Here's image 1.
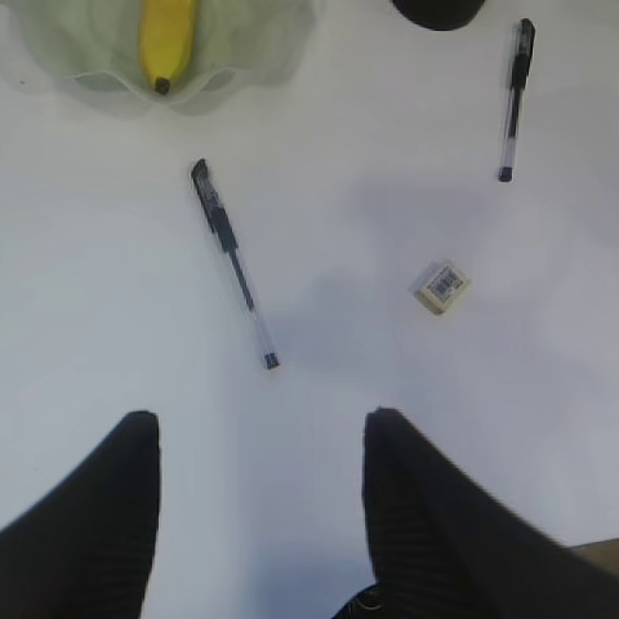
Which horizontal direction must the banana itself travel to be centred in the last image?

right

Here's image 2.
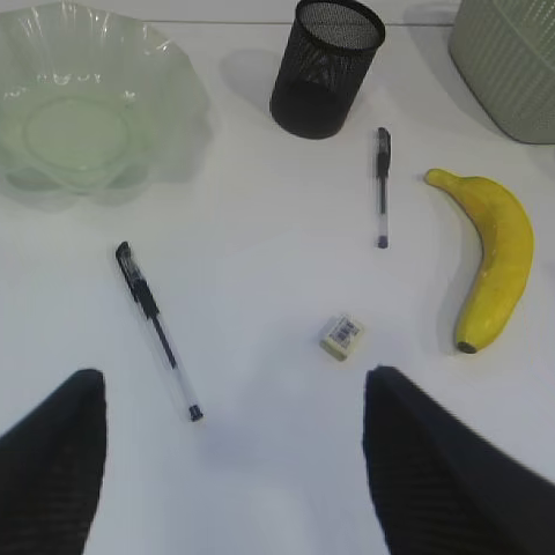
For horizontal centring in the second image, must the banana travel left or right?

left

